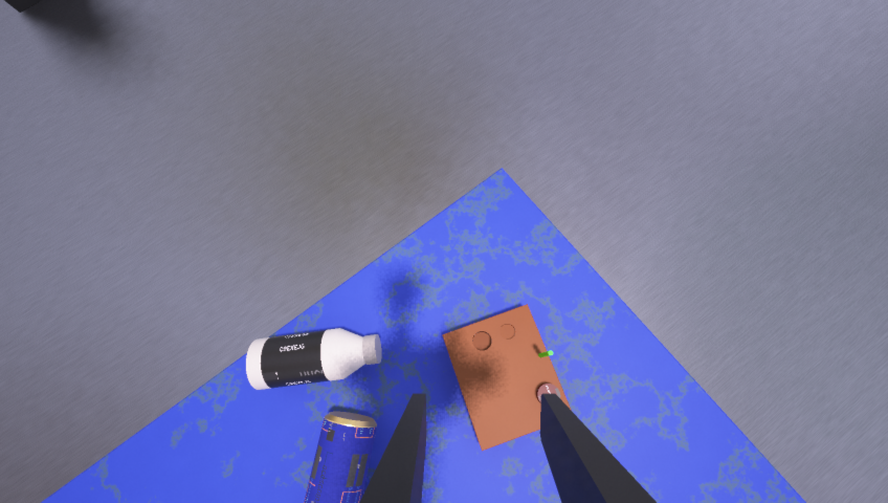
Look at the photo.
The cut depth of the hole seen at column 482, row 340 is 1.2 centimetres.
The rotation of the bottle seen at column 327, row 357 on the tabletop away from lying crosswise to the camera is 7°.
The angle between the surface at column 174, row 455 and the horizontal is 0°.
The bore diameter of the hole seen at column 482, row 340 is 2.0 centimetres.
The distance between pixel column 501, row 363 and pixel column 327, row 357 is 17.3 centimetres.
